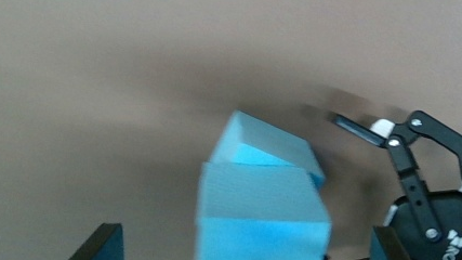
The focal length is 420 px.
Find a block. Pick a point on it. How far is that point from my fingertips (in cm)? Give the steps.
Where the fingertips would meet: pixel (248, 234), depth ≈ 16.4 cm
Block: pixel (263, 218), depth ≈ 19.2 cm
Forward = object depth - fingertip depth = 19.2 - 16.4 = 2.8 cm
Right of the fingertips ≈ 0.5 cm
Down from the fingertips ≈ 0.3 cm
Distance = √(forward² + right² + down²) = √(2.8² + 0.5² + 0.3²) = 2.9 cm
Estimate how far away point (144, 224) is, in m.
0.320
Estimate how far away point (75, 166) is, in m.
0.301
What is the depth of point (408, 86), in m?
0.323
